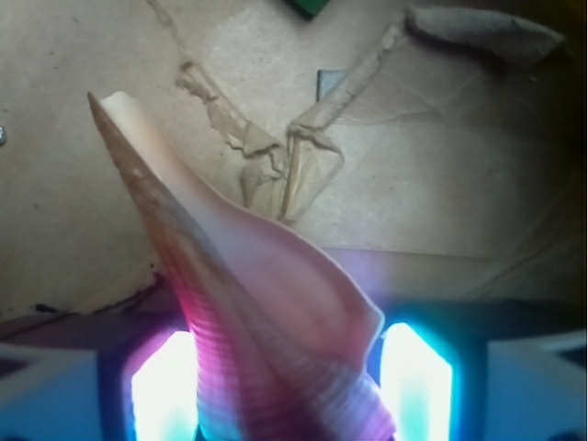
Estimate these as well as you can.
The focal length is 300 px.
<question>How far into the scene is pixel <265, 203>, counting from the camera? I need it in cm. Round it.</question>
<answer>6</answer>
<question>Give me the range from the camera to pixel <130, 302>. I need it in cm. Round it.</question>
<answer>6</answer>
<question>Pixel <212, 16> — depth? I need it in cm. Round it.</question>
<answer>6</answer>
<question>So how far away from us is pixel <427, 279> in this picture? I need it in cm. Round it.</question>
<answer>6</answer>
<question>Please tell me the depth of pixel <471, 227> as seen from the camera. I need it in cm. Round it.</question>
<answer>7</answer>
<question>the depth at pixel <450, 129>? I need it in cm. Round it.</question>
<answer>7</answer>
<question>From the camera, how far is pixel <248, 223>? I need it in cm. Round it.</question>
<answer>6</answer>
